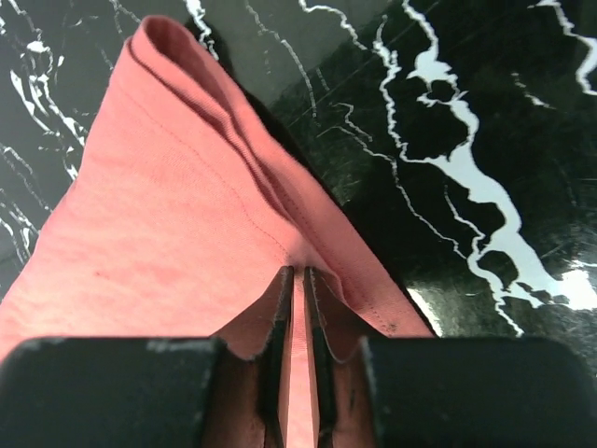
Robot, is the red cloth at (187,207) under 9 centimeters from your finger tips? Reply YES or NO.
YES

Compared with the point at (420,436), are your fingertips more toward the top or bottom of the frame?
top

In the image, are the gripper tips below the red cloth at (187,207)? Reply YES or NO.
YES

